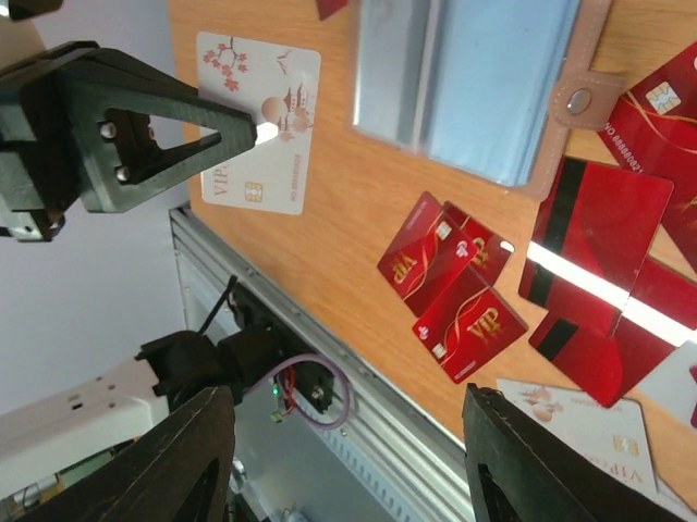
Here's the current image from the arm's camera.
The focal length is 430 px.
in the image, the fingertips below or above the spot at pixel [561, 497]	above
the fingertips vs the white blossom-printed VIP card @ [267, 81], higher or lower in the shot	lower
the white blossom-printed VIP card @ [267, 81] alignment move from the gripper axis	left 4 cm, then up 6 cm
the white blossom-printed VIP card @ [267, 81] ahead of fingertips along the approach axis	14 cm
